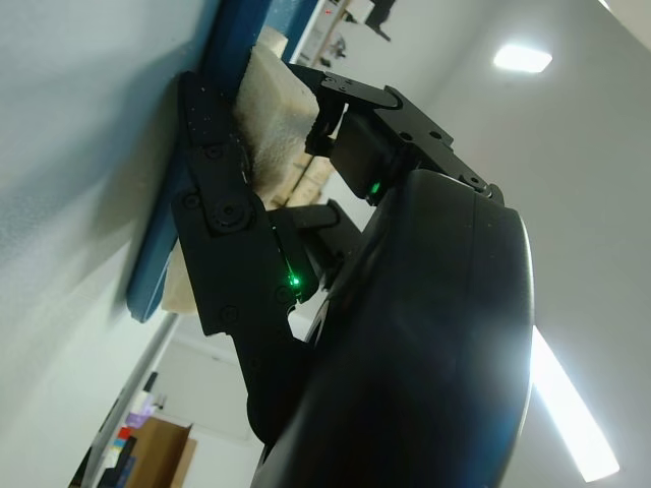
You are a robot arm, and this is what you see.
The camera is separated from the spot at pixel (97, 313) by 0.14m.
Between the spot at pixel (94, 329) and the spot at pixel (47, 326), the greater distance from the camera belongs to the spot at pixel (94, 329).
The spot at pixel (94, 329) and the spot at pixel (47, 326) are 0.06m apart.
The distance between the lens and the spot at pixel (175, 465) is 2.70m.
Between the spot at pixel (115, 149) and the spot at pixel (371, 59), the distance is 4.31m.
